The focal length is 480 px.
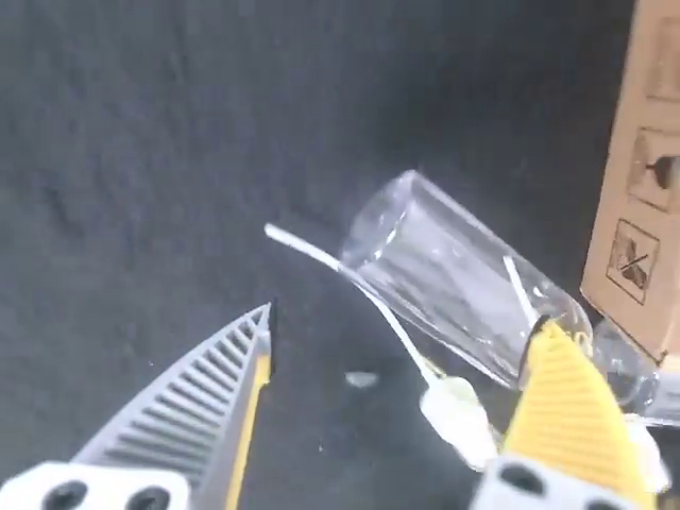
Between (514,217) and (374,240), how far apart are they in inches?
2.08

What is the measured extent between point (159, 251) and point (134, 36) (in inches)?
2.95

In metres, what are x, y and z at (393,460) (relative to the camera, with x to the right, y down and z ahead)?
(0.031, 0.098, 0.224)

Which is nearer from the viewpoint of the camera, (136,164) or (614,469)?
(614,469)

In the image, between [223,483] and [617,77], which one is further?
[617,77]

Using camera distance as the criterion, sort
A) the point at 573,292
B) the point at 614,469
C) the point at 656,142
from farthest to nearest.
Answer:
1. the point at 573,292
2. the point at 656,142
3. the point at 614,469

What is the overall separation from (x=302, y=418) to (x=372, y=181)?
0.111 meters

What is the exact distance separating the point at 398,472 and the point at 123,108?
194mm

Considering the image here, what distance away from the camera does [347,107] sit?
0.543 feet

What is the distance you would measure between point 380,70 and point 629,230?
0.098 meters

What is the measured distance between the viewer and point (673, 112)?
13.7cm

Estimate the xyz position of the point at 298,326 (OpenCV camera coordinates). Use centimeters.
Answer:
(-1.2, 3.2, 19.7)

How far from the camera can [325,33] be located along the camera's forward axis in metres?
0.157

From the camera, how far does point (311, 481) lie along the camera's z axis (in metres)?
0.229

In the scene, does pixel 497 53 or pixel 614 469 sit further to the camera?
pixel 497 53

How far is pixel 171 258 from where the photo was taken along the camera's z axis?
0.608ft

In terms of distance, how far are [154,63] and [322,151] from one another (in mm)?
63

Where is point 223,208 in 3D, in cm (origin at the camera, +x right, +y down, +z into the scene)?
(-3.8, -1.5, 17.8)

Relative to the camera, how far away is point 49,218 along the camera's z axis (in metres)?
0.180

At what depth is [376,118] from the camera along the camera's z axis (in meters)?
0.167

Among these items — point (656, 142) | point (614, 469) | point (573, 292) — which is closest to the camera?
point (614, 469)

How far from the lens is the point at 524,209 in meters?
0.178

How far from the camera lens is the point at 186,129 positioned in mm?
168
